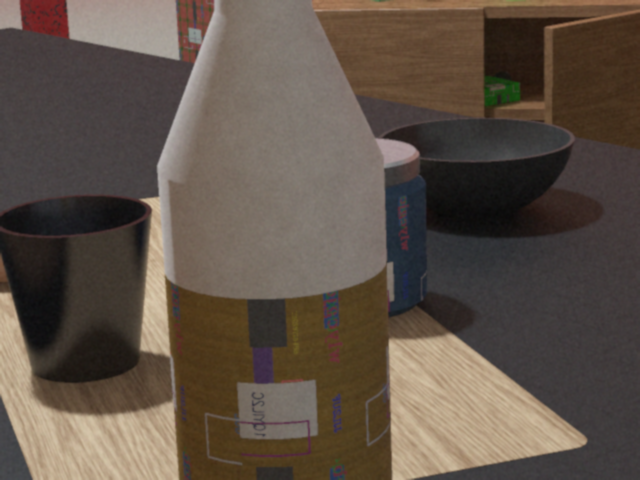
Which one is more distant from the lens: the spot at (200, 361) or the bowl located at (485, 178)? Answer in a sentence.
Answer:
The bowl located at (485, 178), it's more distant.
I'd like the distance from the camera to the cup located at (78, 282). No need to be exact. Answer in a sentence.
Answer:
Its depth is about 80 centimeters.
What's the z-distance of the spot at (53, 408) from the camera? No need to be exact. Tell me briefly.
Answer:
Roughly 79 centimeters.
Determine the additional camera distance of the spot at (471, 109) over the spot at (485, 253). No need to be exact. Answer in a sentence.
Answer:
The gap is 124 centimeters.
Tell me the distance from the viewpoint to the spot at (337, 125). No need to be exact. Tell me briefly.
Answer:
48 centimeters.
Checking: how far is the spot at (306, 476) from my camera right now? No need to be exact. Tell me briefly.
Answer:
Looks like 50 centimeters.
